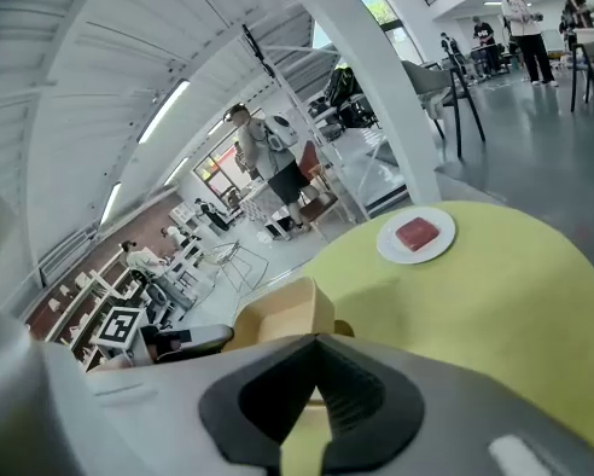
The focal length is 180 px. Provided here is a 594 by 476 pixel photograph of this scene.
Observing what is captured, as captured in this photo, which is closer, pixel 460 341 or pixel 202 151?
pixel 460 341

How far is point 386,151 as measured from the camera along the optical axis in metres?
2.050

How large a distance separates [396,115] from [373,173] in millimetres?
1023

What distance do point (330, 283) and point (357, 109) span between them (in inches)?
159.89

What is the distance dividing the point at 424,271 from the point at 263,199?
7.000 ft

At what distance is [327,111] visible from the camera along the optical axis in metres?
1.168

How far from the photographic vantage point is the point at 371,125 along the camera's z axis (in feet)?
10.638

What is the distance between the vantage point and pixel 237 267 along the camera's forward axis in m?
2.930

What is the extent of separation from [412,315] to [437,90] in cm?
148.2

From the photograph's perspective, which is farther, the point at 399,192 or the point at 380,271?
the point at 399,192

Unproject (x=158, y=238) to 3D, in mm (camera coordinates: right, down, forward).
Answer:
(-3810, -4, 4487)

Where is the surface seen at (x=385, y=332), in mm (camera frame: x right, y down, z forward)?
(127, 139, 228)

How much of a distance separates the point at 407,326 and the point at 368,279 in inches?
4.55

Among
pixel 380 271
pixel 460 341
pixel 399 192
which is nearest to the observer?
pixel 460 341

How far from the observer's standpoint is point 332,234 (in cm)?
188.7

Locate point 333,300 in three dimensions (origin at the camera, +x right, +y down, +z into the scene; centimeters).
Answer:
(7.0, 12.1, 33.6)

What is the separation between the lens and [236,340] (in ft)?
0.839

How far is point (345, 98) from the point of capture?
106.9 centimetres

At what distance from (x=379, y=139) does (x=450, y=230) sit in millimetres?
1368

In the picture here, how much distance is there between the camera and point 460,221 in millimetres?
259

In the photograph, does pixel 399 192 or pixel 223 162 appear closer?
pixel 399 192

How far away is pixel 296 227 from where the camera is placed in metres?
2.508

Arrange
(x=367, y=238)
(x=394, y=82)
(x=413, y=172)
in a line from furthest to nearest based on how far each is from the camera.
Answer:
(x=413, y=172) → (x=394, y=82) → (x=367, y=238)
